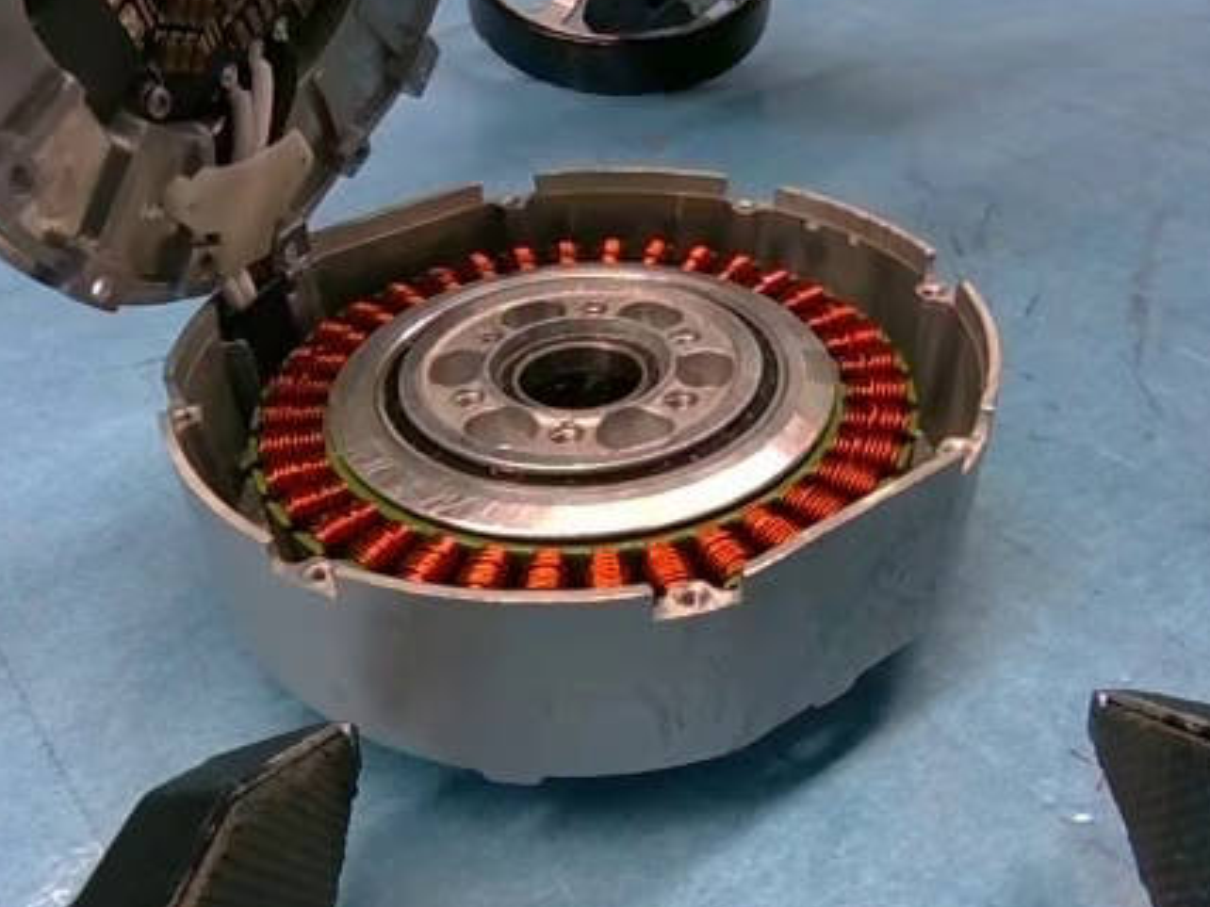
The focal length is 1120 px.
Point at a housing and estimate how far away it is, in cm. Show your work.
Position in the image: (575, 521)
Opposite edges: (192, 503), (984, 442)
Size in the image = √((984 − 192)² + (503 − 442)²) = 794 px
Real size ≈ 7.8 cm
Distance from the camera = focal length × real size ÷ size in the image = 1120 × 7.8 ÷ 794 = 11.0 cm
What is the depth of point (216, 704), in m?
0.133
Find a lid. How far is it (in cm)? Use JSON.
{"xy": [111, 69], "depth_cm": 10.8}
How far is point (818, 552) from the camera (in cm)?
10.1
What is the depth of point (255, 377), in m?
0.136
